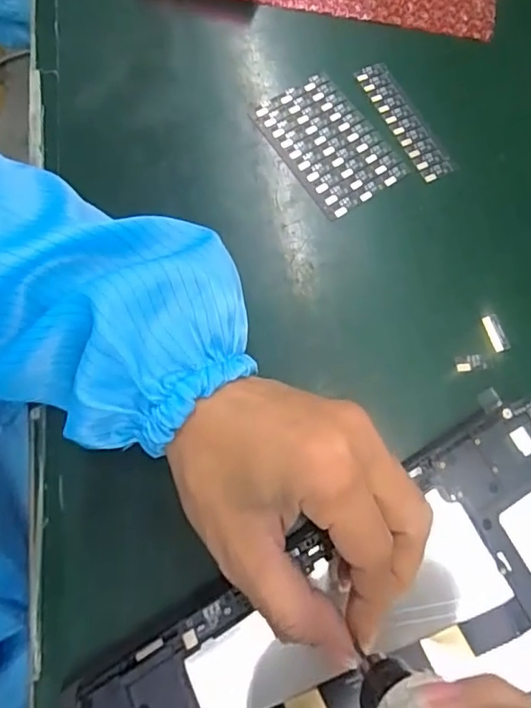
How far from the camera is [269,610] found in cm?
23.2

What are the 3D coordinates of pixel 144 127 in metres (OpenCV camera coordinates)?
(-0.080, -0.150, 0.341)

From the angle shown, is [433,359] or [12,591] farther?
[12,591]

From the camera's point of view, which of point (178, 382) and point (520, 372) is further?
point (520, 372)

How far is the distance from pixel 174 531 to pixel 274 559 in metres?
0.088

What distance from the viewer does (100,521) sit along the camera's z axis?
0.309 metres

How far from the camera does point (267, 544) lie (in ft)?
0.766

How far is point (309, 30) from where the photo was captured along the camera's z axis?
0.361 meters

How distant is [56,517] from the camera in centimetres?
30.9

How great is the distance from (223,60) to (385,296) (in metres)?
0.204

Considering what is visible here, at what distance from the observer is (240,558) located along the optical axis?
0.234 meters

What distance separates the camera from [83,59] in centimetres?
36.0

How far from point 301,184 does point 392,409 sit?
0.145 metres

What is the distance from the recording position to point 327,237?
1.081 ft

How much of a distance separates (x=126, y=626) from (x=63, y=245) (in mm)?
174

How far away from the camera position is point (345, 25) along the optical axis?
36.1 cm

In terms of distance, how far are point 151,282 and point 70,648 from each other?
0.166m

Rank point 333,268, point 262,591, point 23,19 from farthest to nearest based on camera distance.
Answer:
point 23,19 → point 333,268 → point 262,591

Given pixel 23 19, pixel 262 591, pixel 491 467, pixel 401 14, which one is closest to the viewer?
pixel 262 591

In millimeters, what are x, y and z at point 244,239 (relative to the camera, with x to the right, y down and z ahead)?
(-12, -73, 329)

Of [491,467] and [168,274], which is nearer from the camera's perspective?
[168,274]

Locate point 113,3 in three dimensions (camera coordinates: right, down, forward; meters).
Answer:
(-0.122, -0.275, 0.386)

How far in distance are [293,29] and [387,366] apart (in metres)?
0.253
